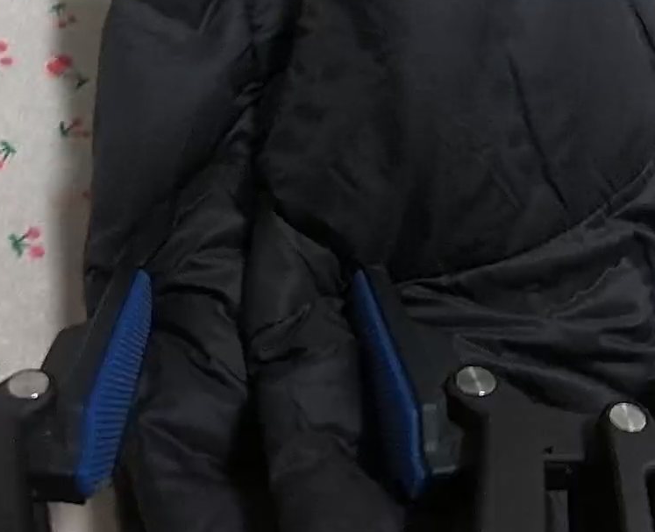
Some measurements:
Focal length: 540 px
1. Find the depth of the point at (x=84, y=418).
Approx. 2.9 in.
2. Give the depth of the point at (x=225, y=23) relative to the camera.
Approx. 4.9 in.
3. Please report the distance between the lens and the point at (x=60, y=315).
Approx. 5.7 in.
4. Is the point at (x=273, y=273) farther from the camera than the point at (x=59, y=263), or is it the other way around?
The point at (x=59, y=263).
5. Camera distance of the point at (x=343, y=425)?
Approx. 4.0 in.
